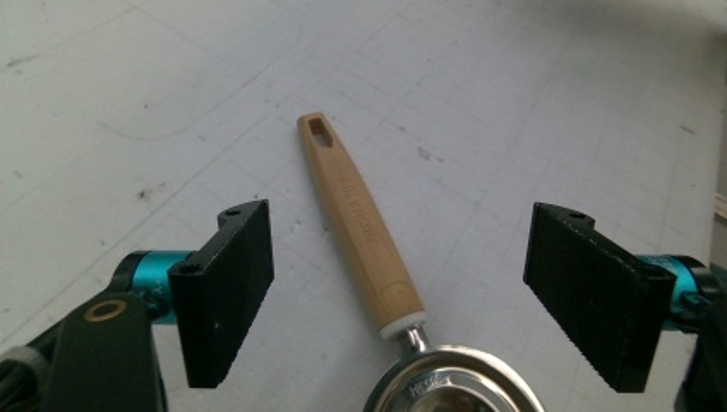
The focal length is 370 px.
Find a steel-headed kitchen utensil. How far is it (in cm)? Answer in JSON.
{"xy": [444, 378], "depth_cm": 14.5}
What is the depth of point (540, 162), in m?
0.22
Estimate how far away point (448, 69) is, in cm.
25.5
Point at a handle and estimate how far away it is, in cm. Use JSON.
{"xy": [386, 287], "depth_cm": 15.0}
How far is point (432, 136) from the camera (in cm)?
22.2
